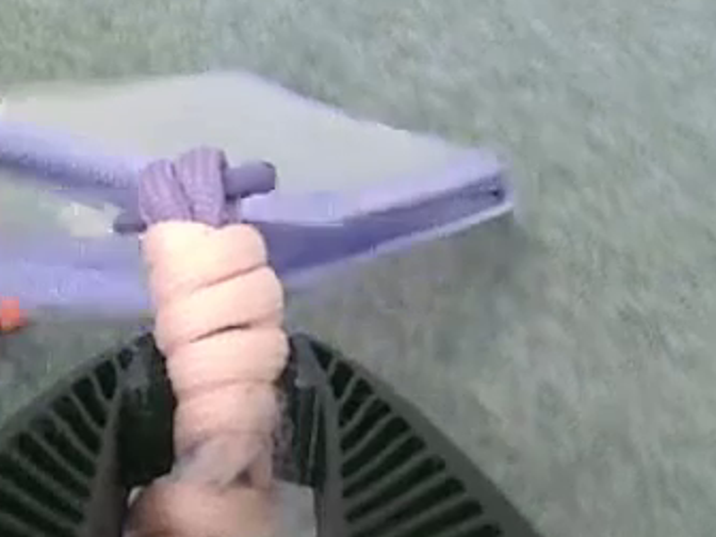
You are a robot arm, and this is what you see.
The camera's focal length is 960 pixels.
the surface at <152, 145> depth from viewpoint ... 14.2 in.
est. distance the surface at <382, 335> to the surface at <491, 224> ... 2.9 in.
the surface at <491, 224> camera distance ... 15.4 in.
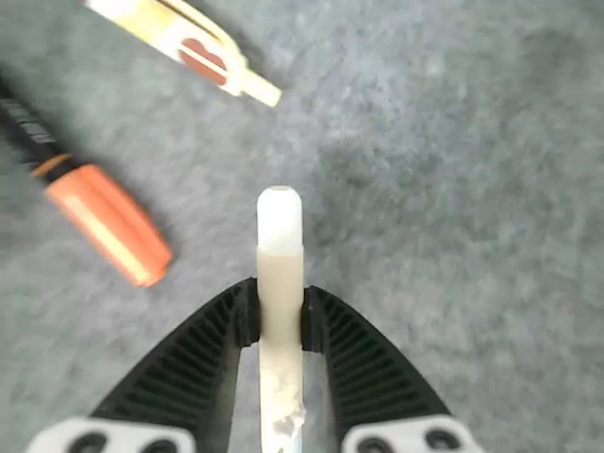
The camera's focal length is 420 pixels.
the surface at <582, 34> depth from viewpoint ... 4.8 in.
est. distance the white pen seen at <281, 226> to the surface at <174, 269> ... 1.8 in.
the surface at <517, 343> camera distance ... 5.9 in.
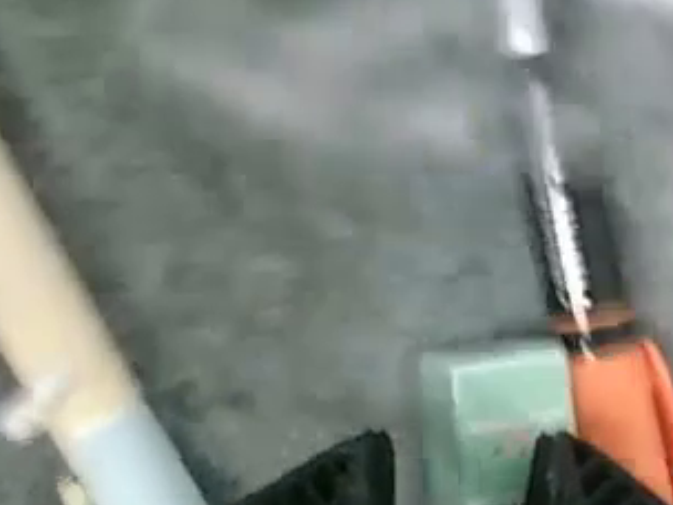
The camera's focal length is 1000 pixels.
the surface at <149, 131> depth from viewpoint ... 5.5 in.
est. distance the surface at <149, 131> to the surface at <147, 193> ... 0.3 in.
the surface at <481, 240> camera distance ... 5.3 in.
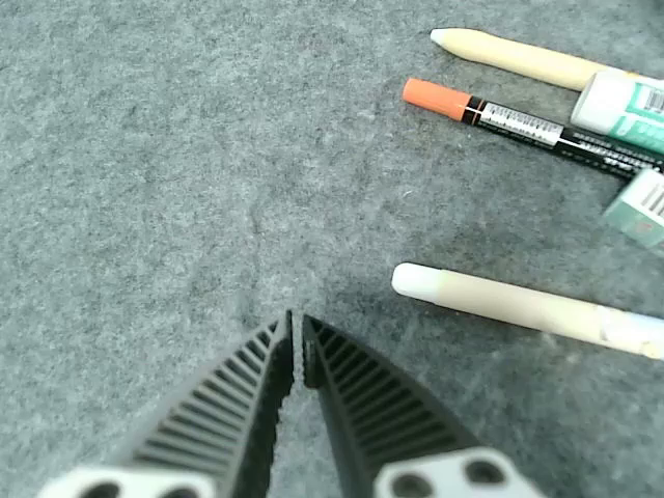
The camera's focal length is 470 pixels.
the orange-capped marker seen at <498, 113> depth from viewpoint ... 6.9 in.
est. distance the white pen seen at <519, 308> to the orange-capped marker seen at <498, 113> ... 2.9 in.
the surface at <171, 43> camera distance ... 8.5 in.
